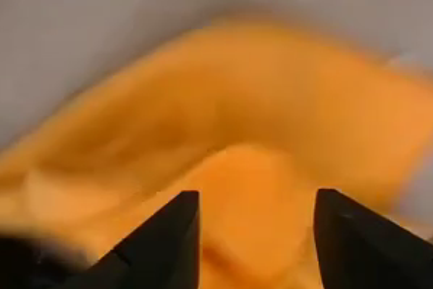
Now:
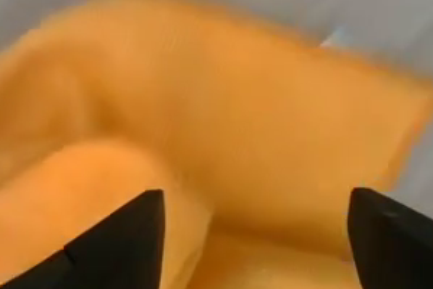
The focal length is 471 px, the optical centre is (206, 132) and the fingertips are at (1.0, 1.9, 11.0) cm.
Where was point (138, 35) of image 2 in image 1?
[250, 59]
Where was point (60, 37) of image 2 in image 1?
[187, 60]
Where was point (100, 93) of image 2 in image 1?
[219, 105]
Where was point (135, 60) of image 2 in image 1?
[247, 79]
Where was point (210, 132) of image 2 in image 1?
[302, 131]
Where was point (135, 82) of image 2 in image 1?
[248, 95]
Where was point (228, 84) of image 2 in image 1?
[319, 95]
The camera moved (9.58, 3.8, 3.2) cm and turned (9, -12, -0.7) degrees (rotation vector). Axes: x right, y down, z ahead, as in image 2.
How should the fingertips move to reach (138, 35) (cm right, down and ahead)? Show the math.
In image 1: (250, 59)
Lens distortion: small
With the camera's turn undone = (250, 59) rotated by (-9, 12, 0.7) degrees = (353, 133)
Disparity in x = 353 − 138 = 215 px
Pixels from centre = 353 − 206 = 147 px
Depth = (focal length × move right − pixels from centre × move ahead) / disparity = (471 × 9.58 − 147 × 3.2) / 215 = (4512.18 − 470.4) / 215 = 4041.78 / 215 = 18.8 cm
Right of the camera = (x − centre x) × depth / focal length = (138 − 206) × 18.8 / 471 = -2.7 cm
Down from the camera = (y − centre y) × depth / focal length = (35 − 132) × 18.8 / 471 = -3.9 cm
From the fingertips = (right, down, depth) − fingertips = (-2.7, -3.9, 18.8) − (1.0, 1.9, 11.0) = (-3.7, -5.8, 7.8) cm
Between the fingers? no
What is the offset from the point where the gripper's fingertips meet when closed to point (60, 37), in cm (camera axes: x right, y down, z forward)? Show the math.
In image 1: (187, 60)
Lens distortion: small
With the camera's turn undone = (187, 60) rotated by (-9, 12, 0.7) degrees = (287, 135)
Disparity in x = 287 − 60 = 227 px
Pixels from centre = 287 − 206 = 81 px
Depth = (focal length × move right − pixels from centre × move ahead) / disparity = (471 × 9.58 − 81 × 3.2) / 227 = (4512.18 − 259.2) / 227 = 4252.98 / 227 = 18.7 cm
Right of the camera = (x − centre x) × depth / focal length = (60 − 206) × 18.7 / 471 = -5.8 cm
Down from the camera = (y − centre y) × depth / focal length = (37 − 132) × 18.7 / 471 = -3.8 cm
From the fingertips = (right, down, depth) − fingertips = (-5.8, -3.8, 18.7) − (1.0, 1.9, 11.0) = (-6.8, -5.7, 7.7) cm
Between the fingers? no
